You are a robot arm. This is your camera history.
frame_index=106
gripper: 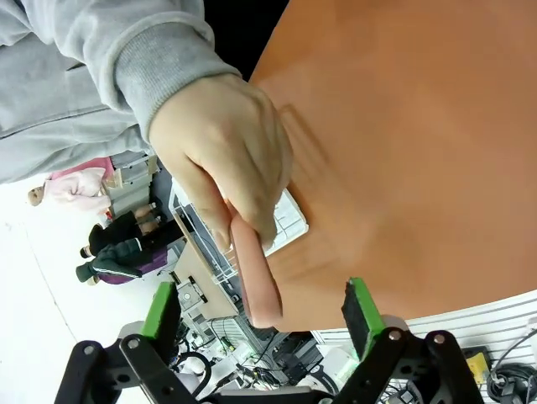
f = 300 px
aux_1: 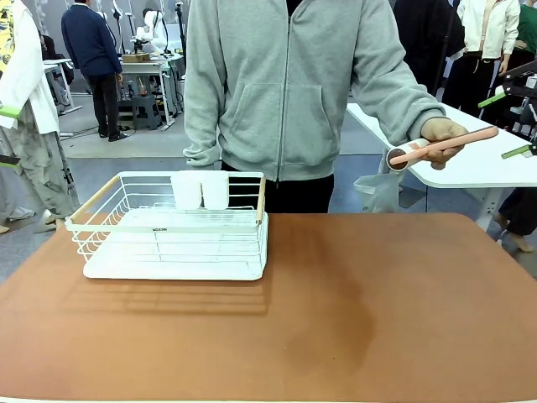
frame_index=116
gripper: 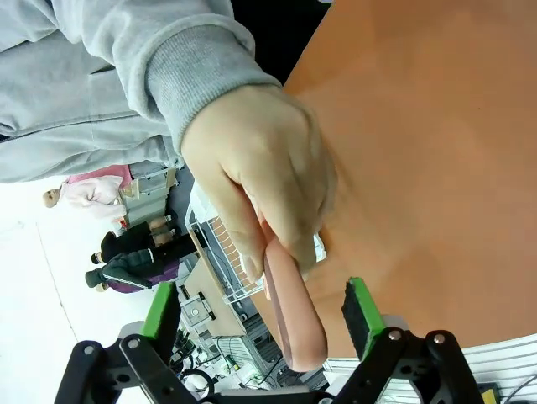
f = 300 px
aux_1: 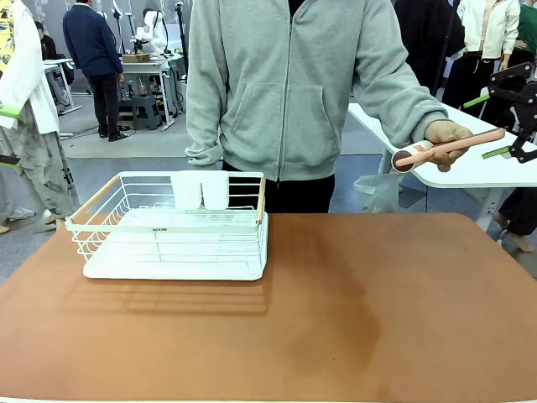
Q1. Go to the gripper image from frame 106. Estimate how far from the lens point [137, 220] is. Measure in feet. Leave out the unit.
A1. 16.1

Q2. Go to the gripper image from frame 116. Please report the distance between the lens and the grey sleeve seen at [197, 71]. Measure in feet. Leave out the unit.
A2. 0.7

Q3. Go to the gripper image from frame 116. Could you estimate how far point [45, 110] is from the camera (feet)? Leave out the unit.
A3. 1.4

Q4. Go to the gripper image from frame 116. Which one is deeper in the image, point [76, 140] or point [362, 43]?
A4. point [76, 140]

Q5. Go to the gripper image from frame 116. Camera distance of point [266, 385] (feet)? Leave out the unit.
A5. 5.8

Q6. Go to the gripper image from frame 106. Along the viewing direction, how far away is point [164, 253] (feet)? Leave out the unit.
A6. 14.2

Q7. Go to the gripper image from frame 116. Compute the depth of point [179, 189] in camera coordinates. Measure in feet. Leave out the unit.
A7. 14.9

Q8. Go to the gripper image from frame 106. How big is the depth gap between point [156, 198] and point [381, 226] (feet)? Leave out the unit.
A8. 15.2

